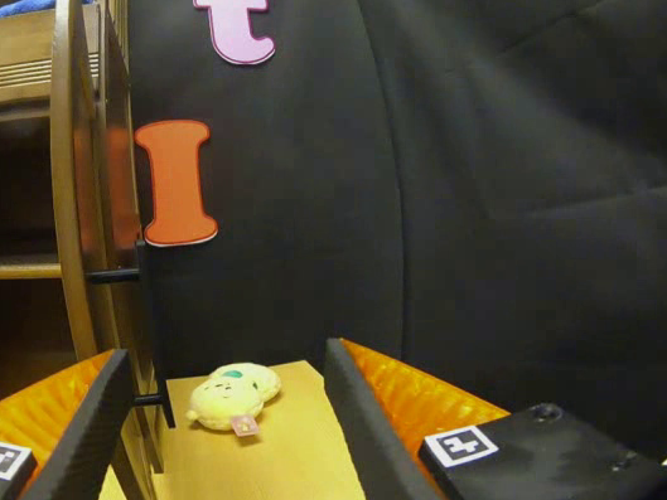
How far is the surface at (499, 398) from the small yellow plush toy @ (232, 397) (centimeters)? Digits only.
58.3
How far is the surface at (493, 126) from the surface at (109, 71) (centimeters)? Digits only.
74.8
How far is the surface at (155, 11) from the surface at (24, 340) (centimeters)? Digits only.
97.8
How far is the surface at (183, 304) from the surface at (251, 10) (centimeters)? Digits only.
90.1
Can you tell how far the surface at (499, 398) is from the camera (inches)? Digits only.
31.9
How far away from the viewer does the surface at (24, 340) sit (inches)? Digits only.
25.8
